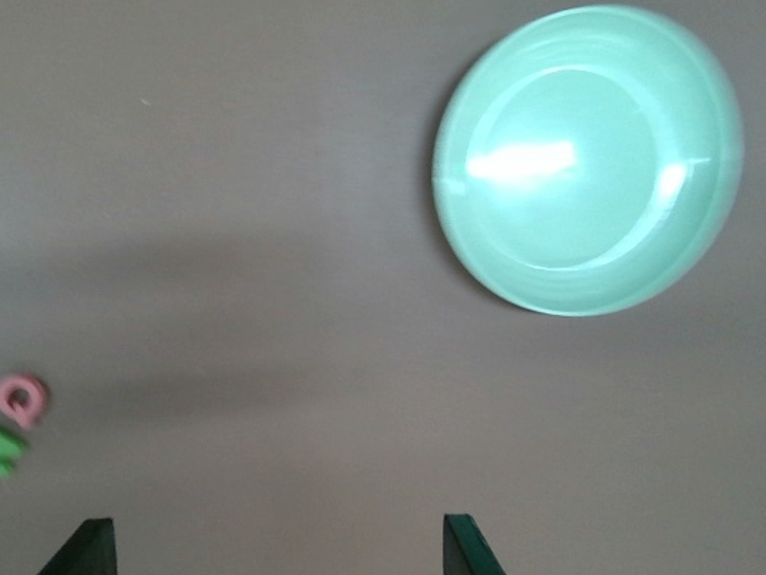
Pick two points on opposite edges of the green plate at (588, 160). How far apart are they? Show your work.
Real span: about 20.0 cm
Opposite edges: (588, 6), (588, 315)
Span in pixels = 315 - 6 = 309 px
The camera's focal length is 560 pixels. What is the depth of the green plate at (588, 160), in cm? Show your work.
Depth = focal length * real span / span in pixels = 560 * 20.0 / 309 = 36.2 cm
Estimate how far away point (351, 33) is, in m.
0.37
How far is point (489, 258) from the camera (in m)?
0.39
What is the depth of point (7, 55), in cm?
36.6
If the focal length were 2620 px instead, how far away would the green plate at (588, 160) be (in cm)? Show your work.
Depth = focal length * real span / span in pixels = 2620 * 20.0 / 309 = 169.6 cm
